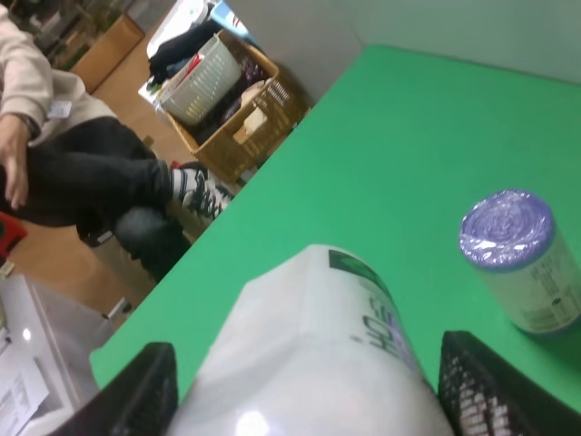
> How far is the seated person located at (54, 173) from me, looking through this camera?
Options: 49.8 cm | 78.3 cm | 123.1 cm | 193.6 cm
123.1 cm
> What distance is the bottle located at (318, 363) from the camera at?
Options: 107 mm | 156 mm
107 mm
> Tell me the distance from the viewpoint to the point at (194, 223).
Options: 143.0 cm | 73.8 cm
143.0 cm
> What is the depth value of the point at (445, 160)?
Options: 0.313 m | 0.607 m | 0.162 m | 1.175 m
0.607 m
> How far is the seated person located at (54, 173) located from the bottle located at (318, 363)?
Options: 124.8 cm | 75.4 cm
124.8 cm
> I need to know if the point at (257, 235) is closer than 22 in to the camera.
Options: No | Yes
No
